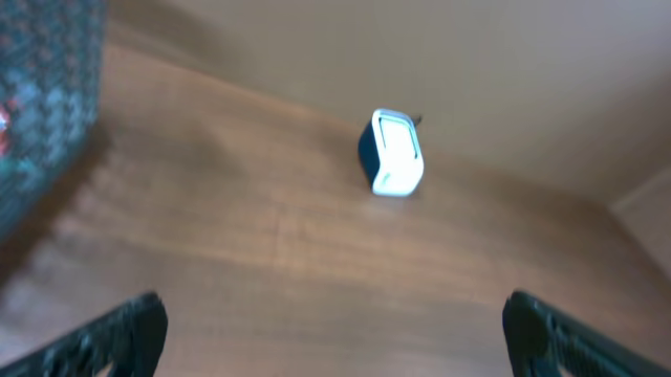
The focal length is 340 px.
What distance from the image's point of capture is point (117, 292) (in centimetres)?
32.1

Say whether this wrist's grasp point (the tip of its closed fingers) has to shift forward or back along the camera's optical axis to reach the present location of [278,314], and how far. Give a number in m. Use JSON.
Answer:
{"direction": "forward", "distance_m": 0.273}

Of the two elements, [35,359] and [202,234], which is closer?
[35,359]

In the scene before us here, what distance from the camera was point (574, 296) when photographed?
2.003ft

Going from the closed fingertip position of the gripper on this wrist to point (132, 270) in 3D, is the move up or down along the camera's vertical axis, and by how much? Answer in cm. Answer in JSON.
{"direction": "down", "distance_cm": 4.8}

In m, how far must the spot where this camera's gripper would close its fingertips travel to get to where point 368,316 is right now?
0.34

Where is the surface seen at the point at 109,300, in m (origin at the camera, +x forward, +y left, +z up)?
(0.313, 0.211, -0.103)

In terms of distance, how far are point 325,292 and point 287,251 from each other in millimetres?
70

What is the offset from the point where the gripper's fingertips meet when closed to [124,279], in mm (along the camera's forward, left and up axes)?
(237, 208, -55)

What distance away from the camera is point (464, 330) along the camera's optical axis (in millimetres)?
455

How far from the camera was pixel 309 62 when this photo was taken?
1.986ft

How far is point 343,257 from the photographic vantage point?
0.46 m

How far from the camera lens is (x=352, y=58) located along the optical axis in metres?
0.60

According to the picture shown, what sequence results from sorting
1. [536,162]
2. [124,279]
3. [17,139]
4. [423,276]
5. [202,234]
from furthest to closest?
[536,162]
[423,276]
[202,234]
[124,279]
[17,139]

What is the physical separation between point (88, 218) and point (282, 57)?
1.283 feet

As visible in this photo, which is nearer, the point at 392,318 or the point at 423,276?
the point at 392,318

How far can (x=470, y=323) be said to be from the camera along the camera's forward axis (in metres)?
0.47

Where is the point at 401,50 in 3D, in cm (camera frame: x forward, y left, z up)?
(60.1, -11.4, 24.6)

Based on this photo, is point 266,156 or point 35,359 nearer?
point 35,359

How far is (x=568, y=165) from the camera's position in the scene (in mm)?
831

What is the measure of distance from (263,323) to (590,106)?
0.78 metres

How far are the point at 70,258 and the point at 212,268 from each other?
0.13 meters

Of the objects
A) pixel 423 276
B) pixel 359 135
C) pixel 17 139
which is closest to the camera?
pixel 17 139

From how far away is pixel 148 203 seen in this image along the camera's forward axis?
40.4 cm

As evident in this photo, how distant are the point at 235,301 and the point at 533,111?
69.0 centimetres

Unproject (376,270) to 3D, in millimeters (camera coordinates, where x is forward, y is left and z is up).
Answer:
(471, -56, -112)

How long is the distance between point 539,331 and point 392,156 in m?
0.50
